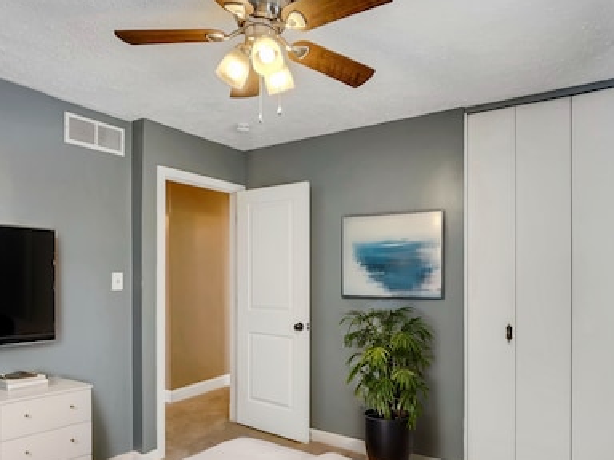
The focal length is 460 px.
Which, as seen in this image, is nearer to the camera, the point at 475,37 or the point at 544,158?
the point at 475,37

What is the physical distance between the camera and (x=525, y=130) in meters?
3.02

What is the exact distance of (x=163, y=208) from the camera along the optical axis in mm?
3609

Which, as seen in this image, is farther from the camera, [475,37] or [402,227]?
[402,227]

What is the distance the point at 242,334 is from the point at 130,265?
120cm

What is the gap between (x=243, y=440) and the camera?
2107mm

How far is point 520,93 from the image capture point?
2990mm

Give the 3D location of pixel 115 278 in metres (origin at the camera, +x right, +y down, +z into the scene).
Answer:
(-1.38, 0.37, 3.37)

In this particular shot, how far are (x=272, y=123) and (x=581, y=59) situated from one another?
6.76 ft

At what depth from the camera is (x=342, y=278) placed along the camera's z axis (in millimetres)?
3701

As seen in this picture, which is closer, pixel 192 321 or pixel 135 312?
pixel 135 312

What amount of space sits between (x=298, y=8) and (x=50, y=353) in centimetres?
259

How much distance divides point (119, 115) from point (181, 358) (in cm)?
282

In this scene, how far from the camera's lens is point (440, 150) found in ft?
11.0

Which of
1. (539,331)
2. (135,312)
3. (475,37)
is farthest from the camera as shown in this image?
(135,312)

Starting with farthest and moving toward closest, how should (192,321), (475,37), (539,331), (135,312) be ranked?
(192,321) → (135,312) → (539,331) → (475,37)

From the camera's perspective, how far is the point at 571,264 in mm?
2772

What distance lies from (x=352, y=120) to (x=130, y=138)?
1650mm

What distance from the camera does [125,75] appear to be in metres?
2.82

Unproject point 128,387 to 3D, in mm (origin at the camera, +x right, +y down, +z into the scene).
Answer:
(-1322, 1185, 3344)

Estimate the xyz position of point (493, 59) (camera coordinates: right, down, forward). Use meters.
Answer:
(1.01, -0.89, 2.56)

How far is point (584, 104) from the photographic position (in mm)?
2855

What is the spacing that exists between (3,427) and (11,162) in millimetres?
1542
